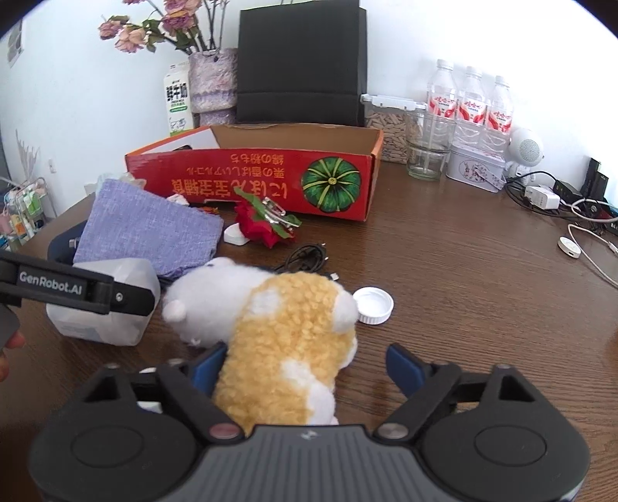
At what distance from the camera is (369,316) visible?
194 mm

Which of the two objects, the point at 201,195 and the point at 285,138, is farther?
the point at 285,138

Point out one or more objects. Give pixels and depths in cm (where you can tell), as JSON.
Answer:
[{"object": "glass", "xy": [425, 158]}, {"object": "white cap", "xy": [373, 305], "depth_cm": 20.1}]

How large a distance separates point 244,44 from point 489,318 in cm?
61.1

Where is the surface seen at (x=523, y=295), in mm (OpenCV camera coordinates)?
(204, 16, 221)

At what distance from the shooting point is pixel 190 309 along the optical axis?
14.9 cm

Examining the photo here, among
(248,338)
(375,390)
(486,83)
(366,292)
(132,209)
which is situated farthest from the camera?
(486,83)

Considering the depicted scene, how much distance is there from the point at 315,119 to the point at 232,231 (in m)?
0.34

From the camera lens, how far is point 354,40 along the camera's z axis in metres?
0.36

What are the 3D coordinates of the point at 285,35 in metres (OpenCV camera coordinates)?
(-0.047, -0.457, 0.394)

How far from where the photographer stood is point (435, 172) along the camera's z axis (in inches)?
16.68

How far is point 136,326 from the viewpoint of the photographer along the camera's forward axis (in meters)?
0.17

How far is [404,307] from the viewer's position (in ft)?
0.70

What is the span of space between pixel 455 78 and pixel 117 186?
23.18 inches

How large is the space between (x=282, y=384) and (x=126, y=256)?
0.689 feet

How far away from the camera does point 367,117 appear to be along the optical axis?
45.6cm

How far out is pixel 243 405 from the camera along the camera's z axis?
0.10m

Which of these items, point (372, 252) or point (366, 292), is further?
point (372, 252)
